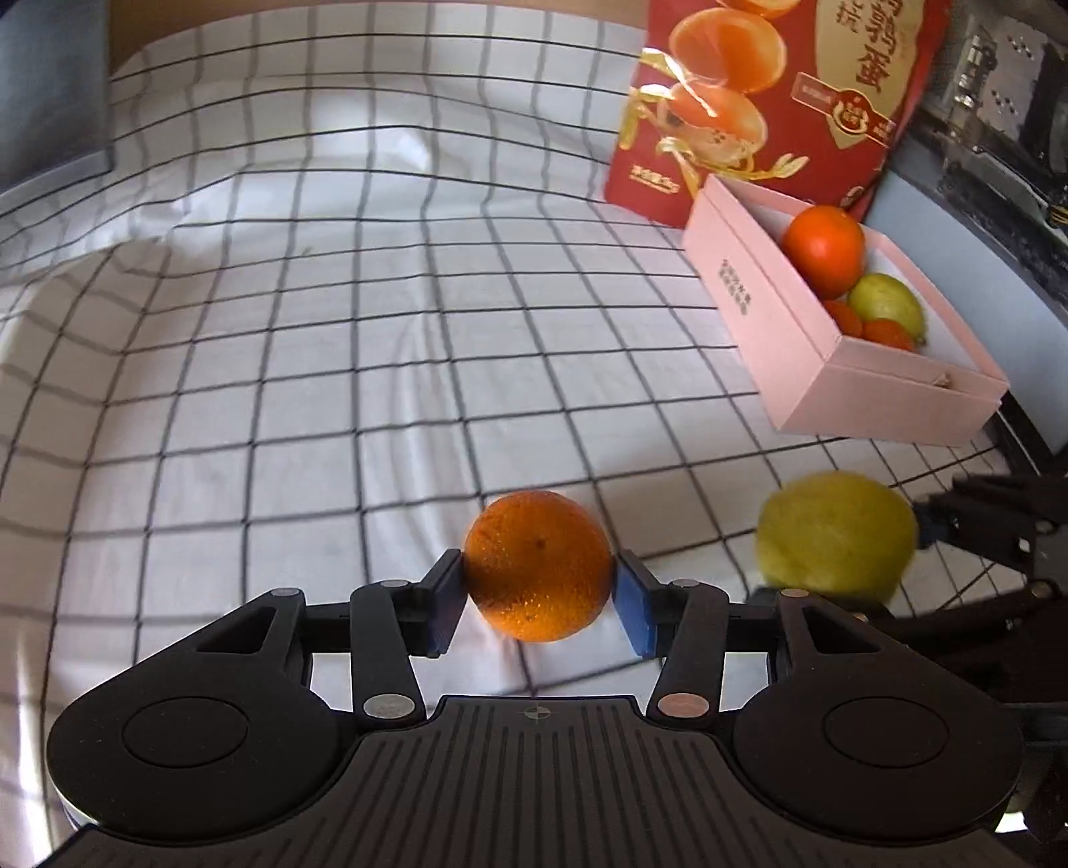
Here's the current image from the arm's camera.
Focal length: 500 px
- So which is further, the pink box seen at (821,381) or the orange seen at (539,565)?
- That would be the pink box.
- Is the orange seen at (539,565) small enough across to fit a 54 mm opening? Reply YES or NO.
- YES
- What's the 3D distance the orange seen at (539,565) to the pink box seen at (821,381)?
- They're about 175 mm apart.
